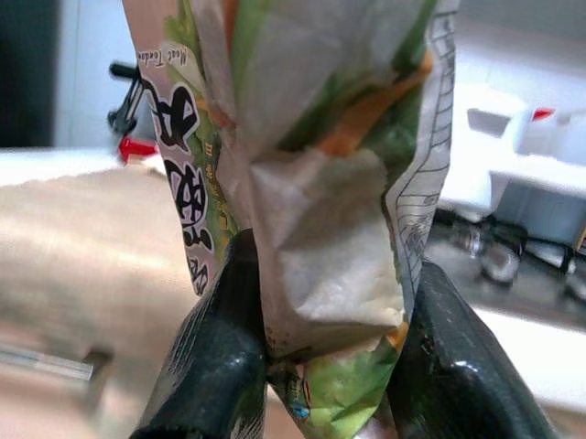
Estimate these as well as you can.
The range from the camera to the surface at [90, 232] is 0.274 meters.
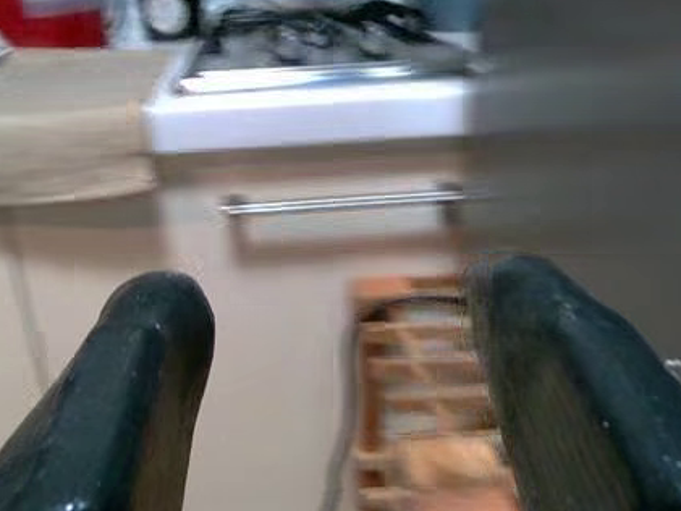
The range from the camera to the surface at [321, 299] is 0.604 meters.
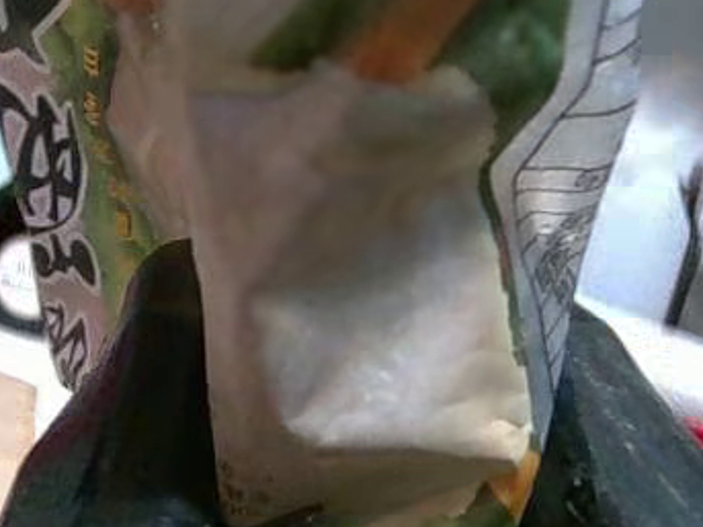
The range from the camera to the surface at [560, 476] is 0.061 meters.
